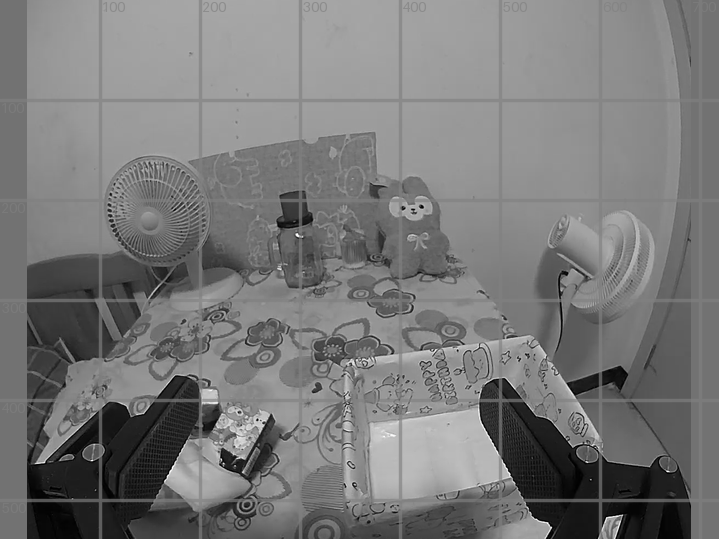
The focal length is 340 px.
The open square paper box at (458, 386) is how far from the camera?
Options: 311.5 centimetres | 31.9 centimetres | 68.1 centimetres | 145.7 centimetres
31.9 centimetres
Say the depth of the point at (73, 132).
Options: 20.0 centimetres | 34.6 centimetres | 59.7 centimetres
59.7 centimetres
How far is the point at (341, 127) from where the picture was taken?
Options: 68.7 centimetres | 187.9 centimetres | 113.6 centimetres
68.7 centimetres
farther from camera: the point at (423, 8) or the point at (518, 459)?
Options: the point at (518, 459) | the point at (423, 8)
the point at (423, 8)
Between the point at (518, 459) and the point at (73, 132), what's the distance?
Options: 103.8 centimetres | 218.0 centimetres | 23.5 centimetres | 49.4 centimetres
103.8 centimetres
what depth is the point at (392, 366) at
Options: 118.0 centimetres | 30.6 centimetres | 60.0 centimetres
30.6 centimetres
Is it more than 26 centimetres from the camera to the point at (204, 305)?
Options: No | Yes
Yes
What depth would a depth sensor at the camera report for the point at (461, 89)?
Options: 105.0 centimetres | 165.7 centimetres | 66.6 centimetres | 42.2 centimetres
66.6 centimetres
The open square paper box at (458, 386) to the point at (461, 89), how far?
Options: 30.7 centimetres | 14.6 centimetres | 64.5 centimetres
64.5 centimetres
